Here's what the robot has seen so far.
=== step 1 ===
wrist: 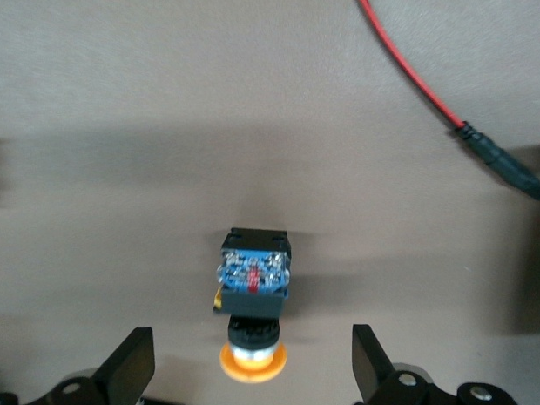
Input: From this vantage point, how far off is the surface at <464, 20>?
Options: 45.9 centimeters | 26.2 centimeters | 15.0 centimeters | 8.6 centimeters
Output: 15.0 centimeters
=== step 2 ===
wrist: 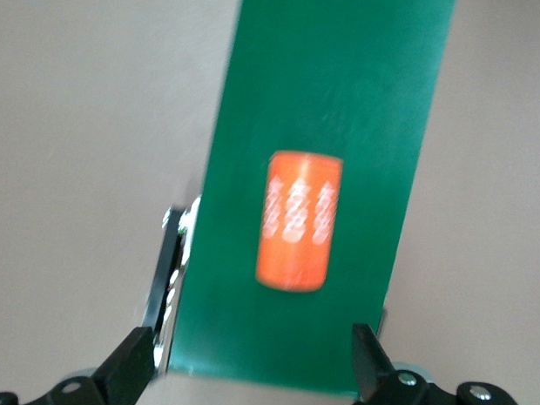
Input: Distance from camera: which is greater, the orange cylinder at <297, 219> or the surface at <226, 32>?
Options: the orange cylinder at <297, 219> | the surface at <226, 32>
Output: the surface at <226, 32>
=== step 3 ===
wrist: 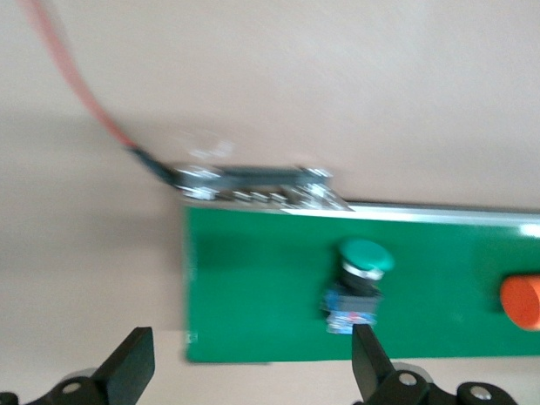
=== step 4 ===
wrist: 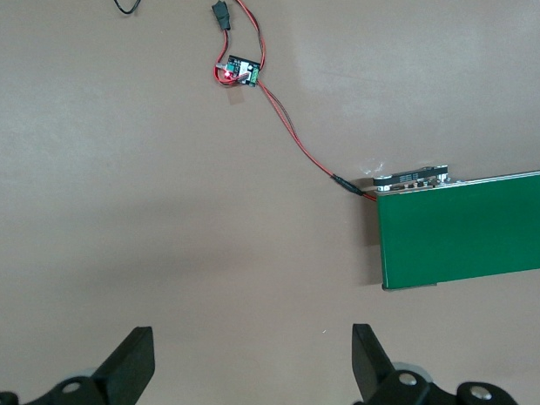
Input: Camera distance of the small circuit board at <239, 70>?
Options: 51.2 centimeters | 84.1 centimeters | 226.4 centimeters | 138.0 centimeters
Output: 51.2 centimeters
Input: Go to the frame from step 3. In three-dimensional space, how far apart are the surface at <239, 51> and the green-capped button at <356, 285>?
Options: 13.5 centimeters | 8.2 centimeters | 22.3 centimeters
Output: 22.3 centimeters
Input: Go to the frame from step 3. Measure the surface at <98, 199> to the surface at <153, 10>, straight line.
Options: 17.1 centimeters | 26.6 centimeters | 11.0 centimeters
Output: 17.1 centimeters
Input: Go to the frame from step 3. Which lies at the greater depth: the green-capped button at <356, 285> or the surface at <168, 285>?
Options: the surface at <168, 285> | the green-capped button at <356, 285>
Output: the surface at <168, 285>
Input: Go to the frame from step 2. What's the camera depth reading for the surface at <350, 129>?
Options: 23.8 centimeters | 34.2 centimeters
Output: 23.8 centimeters
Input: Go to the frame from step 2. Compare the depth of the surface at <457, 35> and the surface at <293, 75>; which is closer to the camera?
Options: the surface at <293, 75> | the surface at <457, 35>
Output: the surface at <293, 75>
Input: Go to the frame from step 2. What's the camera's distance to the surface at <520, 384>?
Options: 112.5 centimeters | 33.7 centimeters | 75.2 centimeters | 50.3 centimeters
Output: 33.7 centimeters
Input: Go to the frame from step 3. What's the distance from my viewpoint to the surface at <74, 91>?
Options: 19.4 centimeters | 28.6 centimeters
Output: 28.6 centimeters
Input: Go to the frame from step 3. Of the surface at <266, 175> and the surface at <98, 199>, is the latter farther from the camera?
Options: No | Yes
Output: Yes
